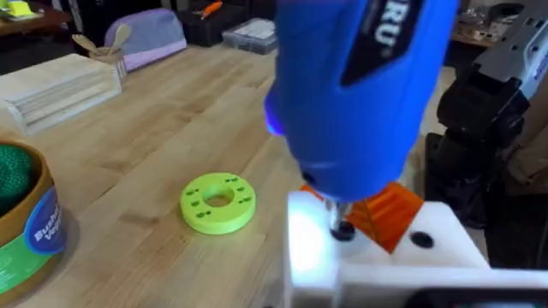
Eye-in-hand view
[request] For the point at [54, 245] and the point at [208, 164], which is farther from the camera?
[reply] The point at [208, 164], by depth.
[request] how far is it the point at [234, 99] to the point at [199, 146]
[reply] About 6 inches, straight-line.
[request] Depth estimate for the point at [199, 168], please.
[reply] Around 17 inches.
